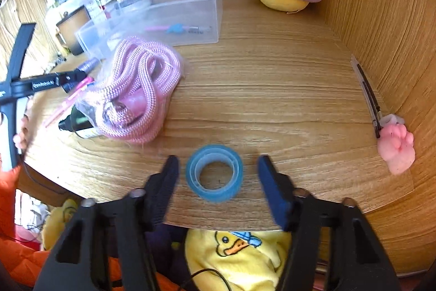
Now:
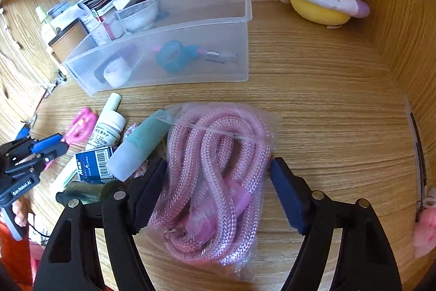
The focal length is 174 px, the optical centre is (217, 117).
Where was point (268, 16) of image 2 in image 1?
[239, 7]
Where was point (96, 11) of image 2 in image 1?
[100, 0]
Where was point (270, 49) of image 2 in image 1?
[236, 27]
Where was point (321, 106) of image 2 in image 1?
[270, 56]
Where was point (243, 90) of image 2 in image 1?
[213, 49]
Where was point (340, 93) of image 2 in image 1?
[287, 50]
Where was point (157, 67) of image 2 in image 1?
[152, 35]
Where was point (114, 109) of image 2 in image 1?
hidden
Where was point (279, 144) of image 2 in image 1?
[236, 75]
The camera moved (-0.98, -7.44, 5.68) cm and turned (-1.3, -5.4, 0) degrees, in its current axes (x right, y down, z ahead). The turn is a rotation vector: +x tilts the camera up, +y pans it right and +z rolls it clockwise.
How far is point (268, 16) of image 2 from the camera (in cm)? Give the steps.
Match in image 1: (239, 7)
Lens distortion: too large to triangulate
Depth ≈ 26.5 cm
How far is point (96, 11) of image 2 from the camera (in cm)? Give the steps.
Match in image 1: (100, 0)
Lens distortion: too large to triangulate
Depth ≈ 25.6 cm
